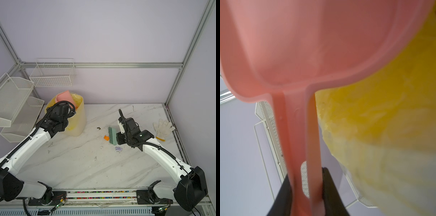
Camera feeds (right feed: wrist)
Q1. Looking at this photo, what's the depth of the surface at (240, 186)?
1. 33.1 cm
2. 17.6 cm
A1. 1

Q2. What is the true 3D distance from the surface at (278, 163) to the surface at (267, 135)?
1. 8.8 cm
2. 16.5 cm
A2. 1

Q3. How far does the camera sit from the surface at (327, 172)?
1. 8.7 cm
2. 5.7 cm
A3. 1

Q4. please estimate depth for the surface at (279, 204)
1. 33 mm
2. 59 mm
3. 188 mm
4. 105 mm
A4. 2

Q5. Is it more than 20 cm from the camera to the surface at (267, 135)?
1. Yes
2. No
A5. 1

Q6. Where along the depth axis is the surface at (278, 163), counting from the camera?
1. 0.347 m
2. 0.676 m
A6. 1

